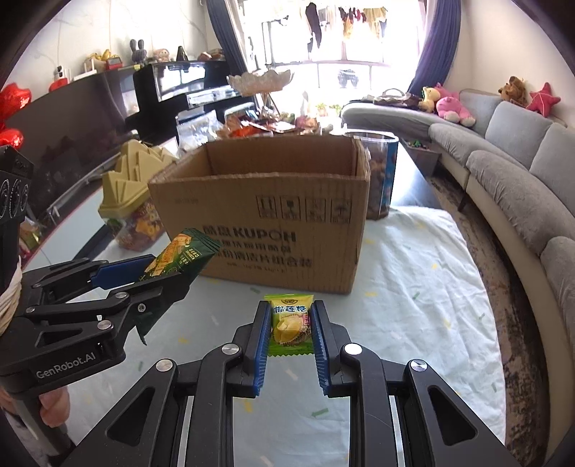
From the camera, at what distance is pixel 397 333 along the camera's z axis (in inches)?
8.37

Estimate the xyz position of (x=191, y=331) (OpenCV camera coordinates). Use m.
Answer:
(-0.120, 0.102, 0.234)

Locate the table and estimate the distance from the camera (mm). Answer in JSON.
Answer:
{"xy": [413, 305], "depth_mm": 236}

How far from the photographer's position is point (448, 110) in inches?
55.49

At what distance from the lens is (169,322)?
0.24 metres

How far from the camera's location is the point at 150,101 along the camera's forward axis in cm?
123.5

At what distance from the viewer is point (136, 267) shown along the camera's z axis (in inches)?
5.54

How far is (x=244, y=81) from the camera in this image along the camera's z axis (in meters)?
0.45

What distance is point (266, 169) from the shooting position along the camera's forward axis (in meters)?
0.32

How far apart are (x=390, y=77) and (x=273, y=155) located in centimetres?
409.4

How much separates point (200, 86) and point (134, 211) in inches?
92.66

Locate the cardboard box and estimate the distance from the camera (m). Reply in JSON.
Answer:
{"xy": [288, 230], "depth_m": 0.206}

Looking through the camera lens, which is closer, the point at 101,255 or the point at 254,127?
the point at 101,255

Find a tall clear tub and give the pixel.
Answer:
[381, 172]

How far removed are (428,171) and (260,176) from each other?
167.5cm

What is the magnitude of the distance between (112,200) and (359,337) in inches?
17.31

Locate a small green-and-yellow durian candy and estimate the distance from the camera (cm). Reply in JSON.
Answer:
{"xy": [289, 323], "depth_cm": 10.4}

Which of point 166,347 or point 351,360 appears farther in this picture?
point 166,347

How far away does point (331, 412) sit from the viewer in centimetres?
16.0

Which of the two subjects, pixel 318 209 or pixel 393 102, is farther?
pixel 393 102

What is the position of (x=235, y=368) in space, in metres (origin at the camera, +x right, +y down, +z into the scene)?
(-0.020, 0.043, 0.069)
